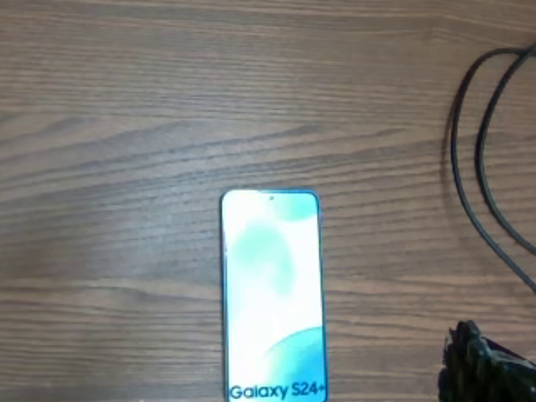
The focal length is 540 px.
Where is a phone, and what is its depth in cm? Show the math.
Location: (271, 236)
Endpoints: (224, 301), (323, 298)
Size in the image = sqrt((323 - 224)^2 + (301 - 298)^2) = 99 px
Real size ≈ 7.4 cm
Distance = focal length * real size / size in the image = 540 * 7.4 / 99 = 40.4 cm
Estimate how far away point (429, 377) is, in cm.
41.7
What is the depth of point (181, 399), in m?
0.384
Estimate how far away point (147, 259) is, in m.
0.397
